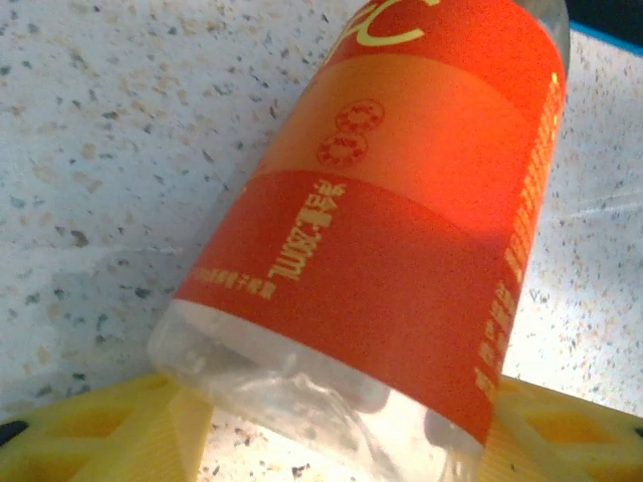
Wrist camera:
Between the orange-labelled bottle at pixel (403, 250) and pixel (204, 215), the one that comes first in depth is the orange-labelled bottle at pixel (403, 250).
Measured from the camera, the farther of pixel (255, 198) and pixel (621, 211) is pixel (621, 211).
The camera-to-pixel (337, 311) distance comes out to 61 mm.
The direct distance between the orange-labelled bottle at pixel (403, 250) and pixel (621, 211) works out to 176 mm.
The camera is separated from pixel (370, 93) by 76 mm.
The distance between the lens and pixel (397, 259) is 64 mm.
